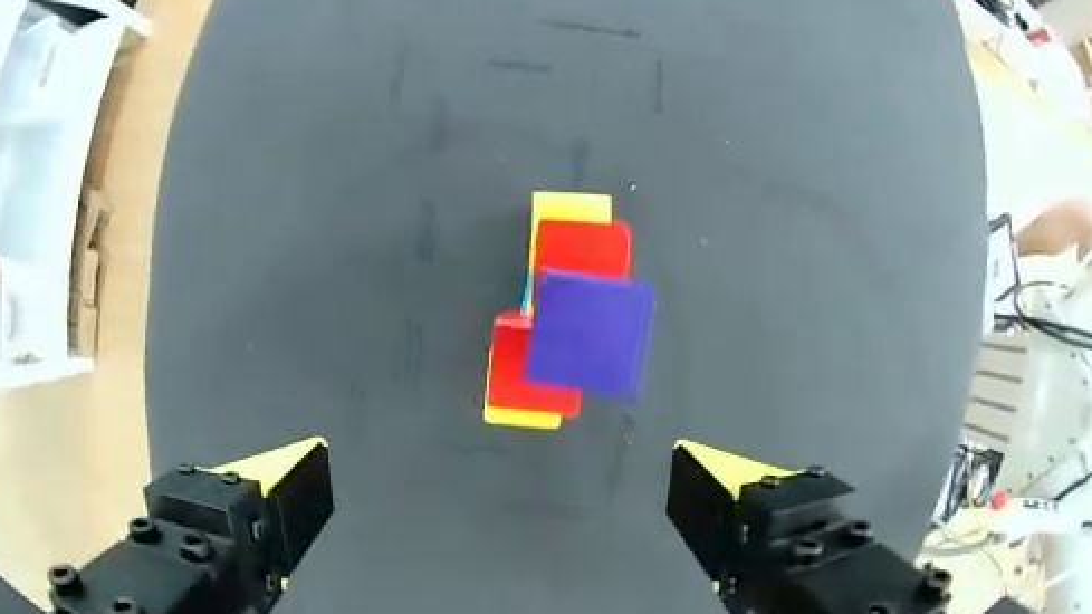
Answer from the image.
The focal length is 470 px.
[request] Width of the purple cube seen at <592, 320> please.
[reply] About 3.0 cm across.
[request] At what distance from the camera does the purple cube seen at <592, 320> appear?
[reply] The depth is 11.9 cm.
